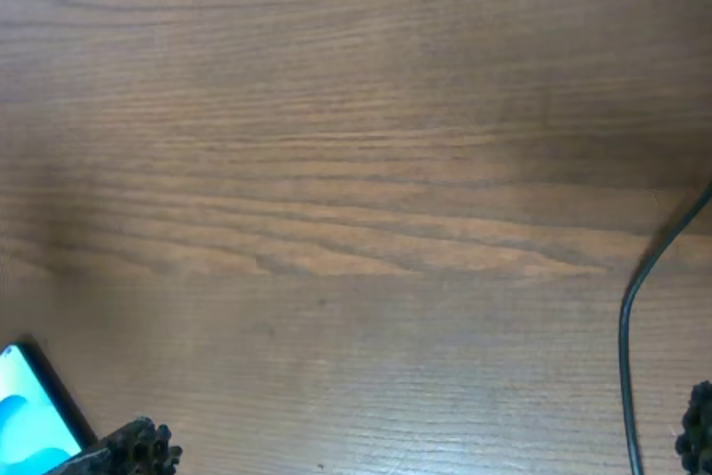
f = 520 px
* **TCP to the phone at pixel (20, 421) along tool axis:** 0.20 m.
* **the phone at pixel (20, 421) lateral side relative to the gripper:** Left.
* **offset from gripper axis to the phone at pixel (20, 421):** 0.26 m to the left / 0.17 m down.
